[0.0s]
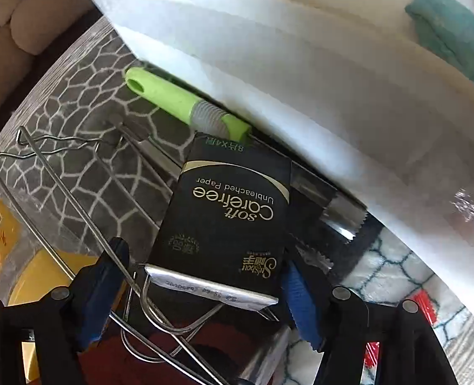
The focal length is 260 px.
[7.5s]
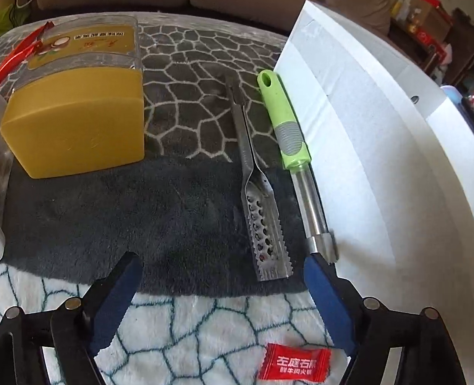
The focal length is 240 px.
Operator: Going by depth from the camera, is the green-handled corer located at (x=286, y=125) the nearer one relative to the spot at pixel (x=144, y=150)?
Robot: No
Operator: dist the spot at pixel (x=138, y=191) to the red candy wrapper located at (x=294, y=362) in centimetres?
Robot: 13.9 centimetres
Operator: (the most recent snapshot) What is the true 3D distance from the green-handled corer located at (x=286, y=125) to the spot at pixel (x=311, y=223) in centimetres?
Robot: 8.2 centimetres
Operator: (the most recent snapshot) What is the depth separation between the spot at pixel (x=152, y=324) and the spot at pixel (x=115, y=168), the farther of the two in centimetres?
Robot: 3.6 centimetres
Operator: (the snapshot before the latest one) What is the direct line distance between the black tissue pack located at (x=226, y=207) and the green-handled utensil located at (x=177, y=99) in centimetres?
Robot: 8.8 centimetres
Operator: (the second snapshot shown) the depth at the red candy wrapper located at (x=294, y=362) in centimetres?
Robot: 10.7 centimetres
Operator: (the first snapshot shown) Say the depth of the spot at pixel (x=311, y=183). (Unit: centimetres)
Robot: 13.1 centimetres
